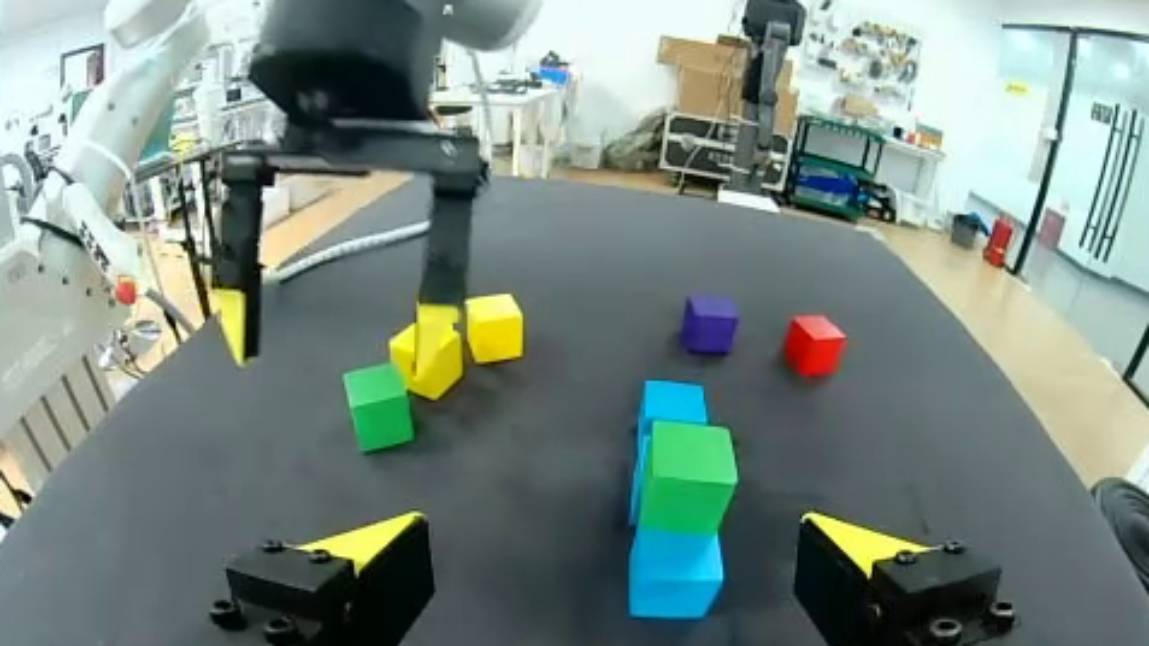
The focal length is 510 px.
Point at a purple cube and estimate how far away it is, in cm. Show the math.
Location: (711, 321)
Opposite edges: (709, 295), (709, 355)
Span in the image = 355 - 295 = 60 px
Physical span: about 4.1 cm
Depth = focal length * physical span / span in the image = 510 * 4.1 / 60 = 34.9 cm
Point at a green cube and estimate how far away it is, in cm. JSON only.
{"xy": [687, 473], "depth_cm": 16.8}
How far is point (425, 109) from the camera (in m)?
0.190
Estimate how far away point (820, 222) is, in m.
0.680
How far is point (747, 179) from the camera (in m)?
2.577
